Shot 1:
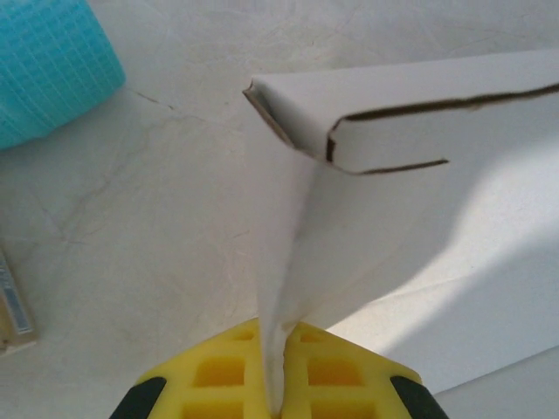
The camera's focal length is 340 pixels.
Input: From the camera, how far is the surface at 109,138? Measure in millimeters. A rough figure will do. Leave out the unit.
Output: 144
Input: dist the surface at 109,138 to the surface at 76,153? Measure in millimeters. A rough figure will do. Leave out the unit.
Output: 14
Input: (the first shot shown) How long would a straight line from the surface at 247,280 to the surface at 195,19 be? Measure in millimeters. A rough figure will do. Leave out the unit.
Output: 126
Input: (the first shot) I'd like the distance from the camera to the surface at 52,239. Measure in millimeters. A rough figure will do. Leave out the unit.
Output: 132
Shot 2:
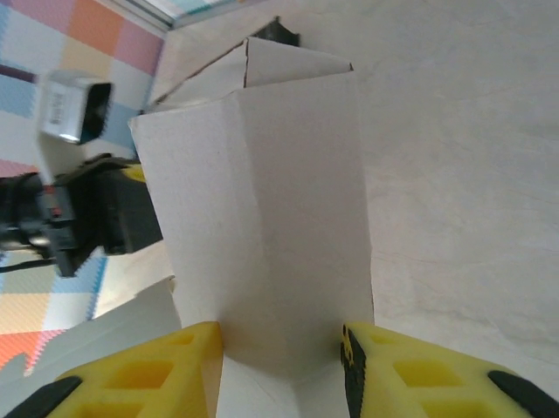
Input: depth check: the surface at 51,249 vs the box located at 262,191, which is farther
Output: surface at 51,249
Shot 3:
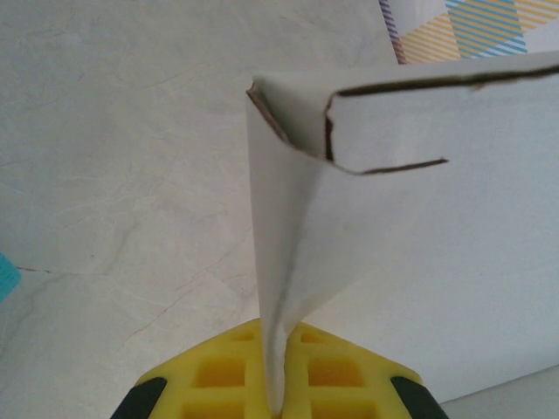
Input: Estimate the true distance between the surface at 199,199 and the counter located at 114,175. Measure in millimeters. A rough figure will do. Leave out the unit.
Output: 67
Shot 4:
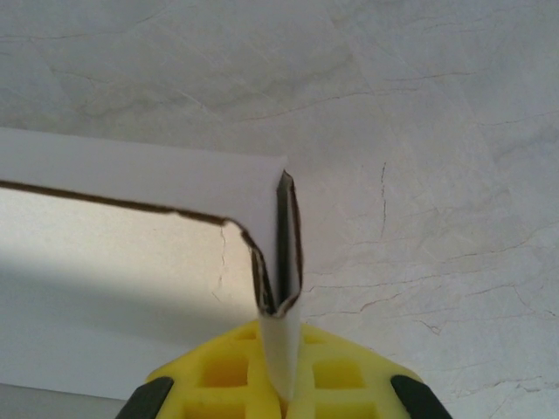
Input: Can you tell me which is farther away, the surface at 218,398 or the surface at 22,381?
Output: surface at 22,381
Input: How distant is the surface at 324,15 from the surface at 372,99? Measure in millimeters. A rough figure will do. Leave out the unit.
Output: 56
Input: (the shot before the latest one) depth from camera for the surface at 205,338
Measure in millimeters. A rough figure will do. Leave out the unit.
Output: 258
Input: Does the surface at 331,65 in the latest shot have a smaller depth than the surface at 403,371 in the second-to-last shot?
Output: Nope.
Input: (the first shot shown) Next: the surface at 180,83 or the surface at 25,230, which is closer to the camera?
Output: surface at 25,230
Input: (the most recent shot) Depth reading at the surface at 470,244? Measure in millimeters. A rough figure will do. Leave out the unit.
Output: 224
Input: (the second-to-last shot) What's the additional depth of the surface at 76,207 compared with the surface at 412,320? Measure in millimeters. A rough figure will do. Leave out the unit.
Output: 89
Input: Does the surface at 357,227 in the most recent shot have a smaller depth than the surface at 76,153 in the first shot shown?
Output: Nope.
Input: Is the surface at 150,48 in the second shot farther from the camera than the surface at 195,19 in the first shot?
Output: Yep.
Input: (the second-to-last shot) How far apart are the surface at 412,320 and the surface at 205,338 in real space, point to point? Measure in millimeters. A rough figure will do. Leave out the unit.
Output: 178
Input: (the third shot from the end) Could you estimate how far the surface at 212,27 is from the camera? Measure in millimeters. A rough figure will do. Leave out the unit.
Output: 606
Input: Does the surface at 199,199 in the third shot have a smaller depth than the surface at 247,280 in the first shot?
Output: Nope.
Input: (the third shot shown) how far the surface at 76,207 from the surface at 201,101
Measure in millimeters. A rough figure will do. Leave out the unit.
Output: 135
